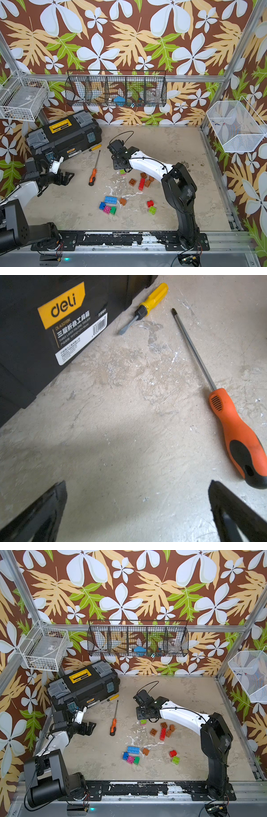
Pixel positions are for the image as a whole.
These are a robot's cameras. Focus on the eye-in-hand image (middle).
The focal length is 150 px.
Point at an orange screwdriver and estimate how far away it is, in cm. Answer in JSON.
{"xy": [237, 432], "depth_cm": 16.7}
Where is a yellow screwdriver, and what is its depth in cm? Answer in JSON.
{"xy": [152, 297], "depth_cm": 23.0}
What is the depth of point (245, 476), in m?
0.160
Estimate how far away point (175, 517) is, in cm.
15.2
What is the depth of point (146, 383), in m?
0.197
